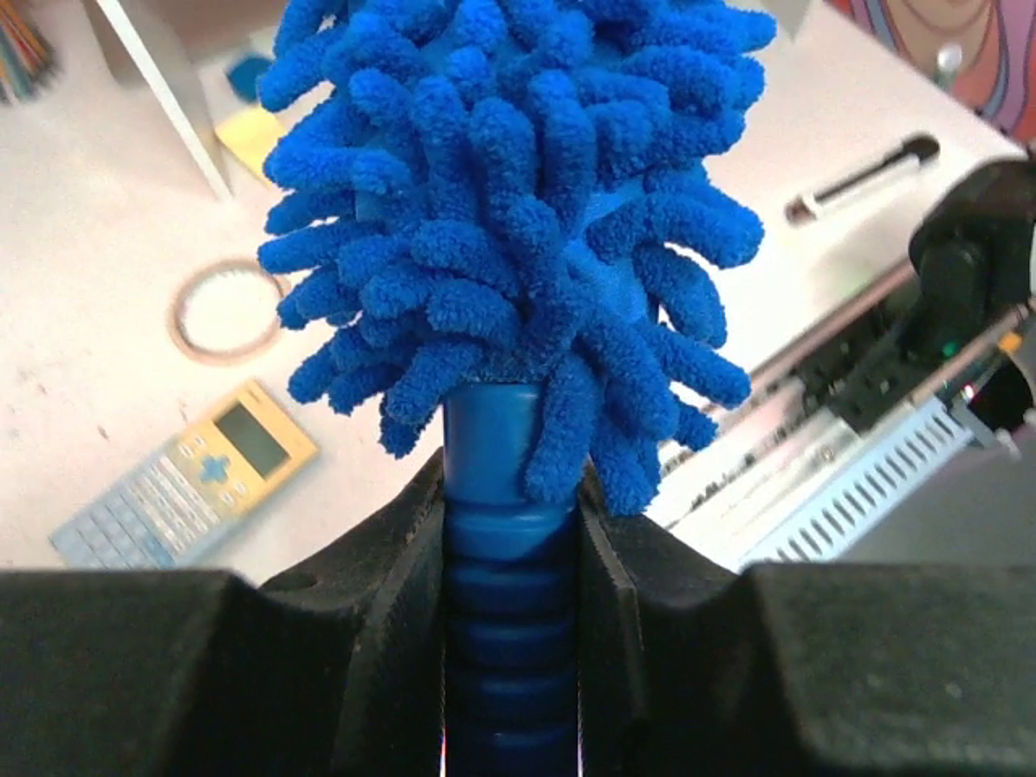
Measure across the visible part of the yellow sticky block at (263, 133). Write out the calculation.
Actual span ~ 5.2 cm
Opposite edges: (238, 159), (278, 118)
Apparent span = sqrt((278 - 238)**2 + (159 - 118)**2) = 57 px
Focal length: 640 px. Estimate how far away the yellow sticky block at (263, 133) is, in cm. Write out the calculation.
Depth = focal length * actual span / apparent span = 640 * 5.2 / 57 = 58.4 cm
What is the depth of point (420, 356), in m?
0.101
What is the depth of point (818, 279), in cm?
51.4
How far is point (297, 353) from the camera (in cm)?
47.8
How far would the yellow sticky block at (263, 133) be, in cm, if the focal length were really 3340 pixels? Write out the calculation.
Depth = focal length * actual span / apparent span = 3340 * 5.2 / 57 = 304.7 cm
